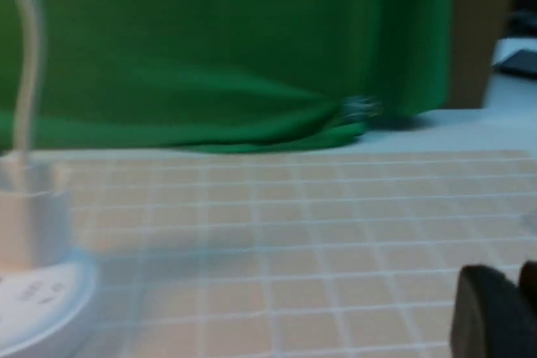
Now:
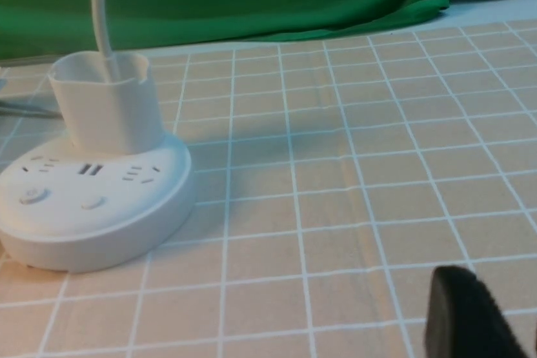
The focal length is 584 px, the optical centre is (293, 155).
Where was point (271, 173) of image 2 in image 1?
[179, 293]
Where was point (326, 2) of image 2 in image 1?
[251, 119]
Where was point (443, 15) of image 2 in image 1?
[358, 141]
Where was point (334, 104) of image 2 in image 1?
[249, 222]
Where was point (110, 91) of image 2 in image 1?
[21, 202]
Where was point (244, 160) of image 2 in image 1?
[154, 277]
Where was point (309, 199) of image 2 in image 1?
[215, 325]
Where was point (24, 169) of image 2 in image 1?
out of view
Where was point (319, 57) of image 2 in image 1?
[240, 173]
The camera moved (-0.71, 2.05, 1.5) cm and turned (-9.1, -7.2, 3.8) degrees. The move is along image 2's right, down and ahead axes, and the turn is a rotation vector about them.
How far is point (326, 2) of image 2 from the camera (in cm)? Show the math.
In image 1: (251, 119)
Lens distortion: small
Corrected for the turn = (251, 119) rotated by (9.1, 7.2, -3.8) degrees = (319, 25)
Shift in y = 25 - 2 = 23 px
Pixels from centre = 25 - 155 = -130 px
Depth = (focal length * move down - pixels from centre * move ahead) / shift = (584 * 2.05 - (-130) * 1.5) / 23 = (1197.2 - (-195)) / 23 = 1392.2 / 23 = 60.5 cm
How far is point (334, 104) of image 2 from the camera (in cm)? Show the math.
In image 1: (249, 222)
Lens distortion: small
Corrected for the turn = (249, 222) rotated by (9.1, 7.2, -3.8) degrees = (324, 129)
Shift in y = 129 - 104 = 25 px
Pixels from centre = 129 - 155 = -26 px
Depth = (focal length * move down - pixels from centre * move ahead) / shift = (584 * 2.05 - (-26) * 1.5) / 25 = (1197.2 - (-39)) / 25 = 1236.2 / 25 = 49.4 cm
